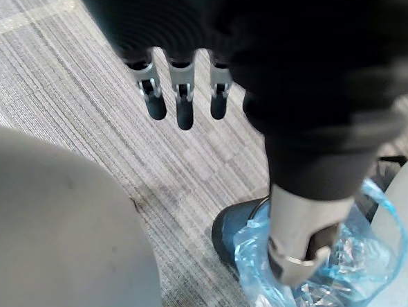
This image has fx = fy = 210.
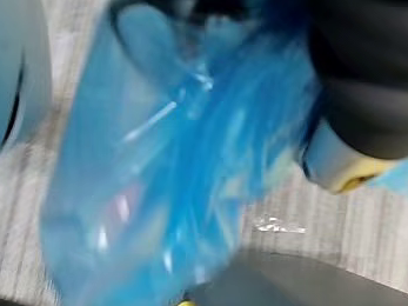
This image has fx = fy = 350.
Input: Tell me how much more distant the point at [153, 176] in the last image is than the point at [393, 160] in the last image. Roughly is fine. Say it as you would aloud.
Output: three centimetres
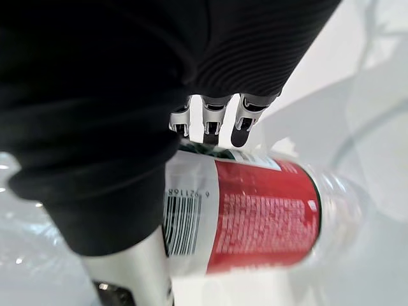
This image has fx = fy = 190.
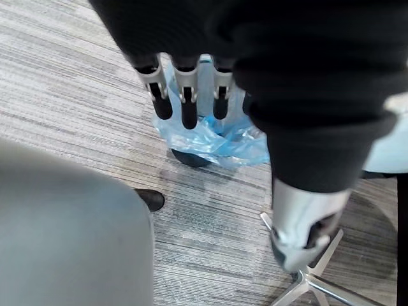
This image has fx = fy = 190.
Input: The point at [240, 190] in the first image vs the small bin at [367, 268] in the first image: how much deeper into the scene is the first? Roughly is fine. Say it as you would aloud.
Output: twenty-seven centimetres
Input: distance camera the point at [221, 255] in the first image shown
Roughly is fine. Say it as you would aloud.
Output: fifty-six centimetres
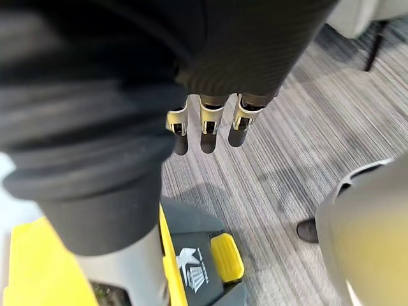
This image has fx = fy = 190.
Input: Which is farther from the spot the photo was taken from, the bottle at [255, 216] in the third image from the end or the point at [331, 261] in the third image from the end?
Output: the point at [331, 261] in the third image from the end
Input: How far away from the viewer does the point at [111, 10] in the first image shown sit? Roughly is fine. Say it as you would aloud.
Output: six centimetres
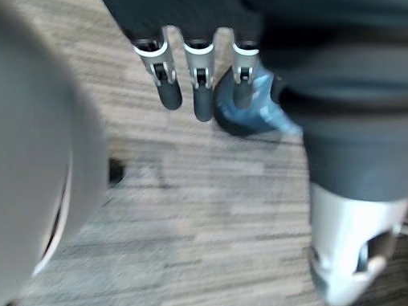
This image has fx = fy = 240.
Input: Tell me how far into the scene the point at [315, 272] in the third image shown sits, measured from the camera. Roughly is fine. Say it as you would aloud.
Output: thirteen centimetres
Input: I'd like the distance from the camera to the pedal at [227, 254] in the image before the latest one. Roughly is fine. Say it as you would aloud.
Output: fifty-three centimetres
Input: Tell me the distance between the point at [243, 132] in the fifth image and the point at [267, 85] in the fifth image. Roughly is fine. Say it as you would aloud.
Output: nine centimetres
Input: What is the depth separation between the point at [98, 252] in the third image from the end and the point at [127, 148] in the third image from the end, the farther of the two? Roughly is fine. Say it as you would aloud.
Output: forty-six centimetres
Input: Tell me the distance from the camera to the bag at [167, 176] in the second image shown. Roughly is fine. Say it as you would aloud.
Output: ten centimetres
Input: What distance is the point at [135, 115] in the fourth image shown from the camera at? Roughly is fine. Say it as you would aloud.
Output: fifty-nine centimetres
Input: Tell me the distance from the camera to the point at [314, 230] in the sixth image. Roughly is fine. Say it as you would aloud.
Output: six centimetres
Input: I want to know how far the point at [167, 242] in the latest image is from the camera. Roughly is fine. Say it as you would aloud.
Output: fifty-nine centimetres
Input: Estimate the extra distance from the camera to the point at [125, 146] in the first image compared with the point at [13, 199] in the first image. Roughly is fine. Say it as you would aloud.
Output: forty-six centimetres
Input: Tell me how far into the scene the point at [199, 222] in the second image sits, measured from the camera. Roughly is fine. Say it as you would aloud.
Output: eleven centimetres
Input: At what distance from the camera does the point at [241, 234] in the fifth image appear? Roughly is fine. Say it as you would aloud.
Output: fifty-eight centimetres
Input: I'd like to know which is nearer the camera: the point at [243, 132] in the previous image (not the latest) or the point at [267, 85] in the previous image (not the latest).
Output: the point at [267, 85] in the previous image (not the latest)
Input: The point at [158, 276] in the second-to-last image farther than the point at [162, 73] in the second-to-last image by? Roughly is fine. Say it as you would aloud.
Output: two centimetres
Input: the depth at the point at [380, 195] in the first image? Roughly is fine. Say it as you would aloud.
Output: thirty-three centimetres
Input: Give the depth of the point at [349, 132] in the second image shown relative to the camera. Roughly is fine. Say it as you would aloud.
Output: seven centimetres
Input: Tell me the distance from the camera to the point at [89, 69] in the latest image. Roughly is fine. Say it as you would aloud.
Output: fifty-seven centimetres
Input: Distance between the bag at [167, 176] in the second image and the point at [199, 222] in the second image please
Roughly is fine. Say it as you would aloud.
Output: two centimetres
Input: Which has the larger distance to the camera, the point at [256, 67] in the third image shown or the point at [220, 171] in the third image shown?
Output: the point at [220, 171] in the third image shown
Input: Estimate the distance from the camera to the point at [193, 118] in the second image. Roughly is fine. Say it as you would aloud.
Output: ten centimetres
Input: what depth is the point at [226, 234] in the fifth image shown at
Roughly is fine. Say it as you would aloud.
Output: fifty-six centimetres
